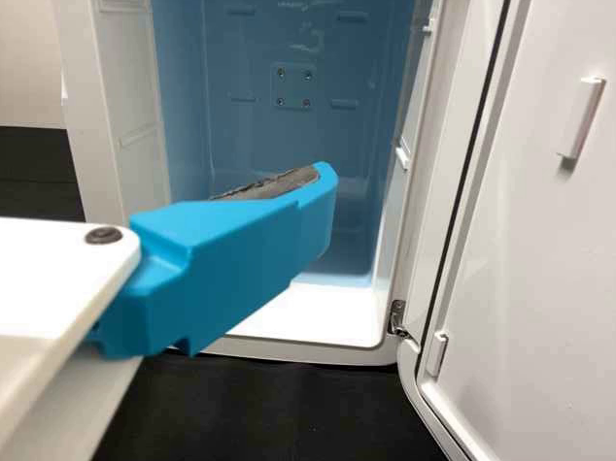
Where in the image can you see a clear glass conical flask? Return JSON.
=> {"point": null}
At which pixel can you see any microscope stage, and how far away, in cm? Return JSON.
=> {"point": null, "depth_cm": null}
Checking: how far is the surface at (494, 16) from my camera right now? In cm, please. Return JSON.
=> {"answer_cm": 22.1}
